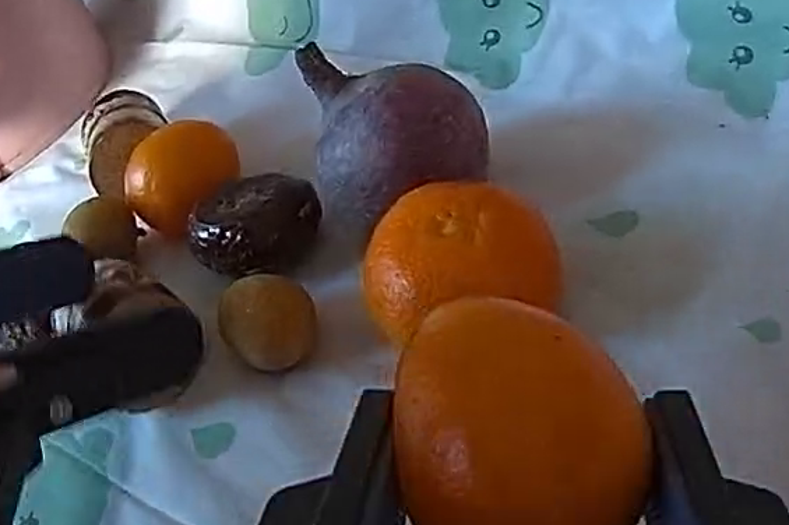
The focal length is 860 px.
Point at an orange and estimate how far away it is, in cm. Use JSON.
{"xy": [520, 433], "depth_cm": 9.7}
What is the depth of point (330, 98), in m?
0.228
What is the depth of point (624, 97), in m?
0.274
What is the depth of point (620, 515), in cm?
9.7
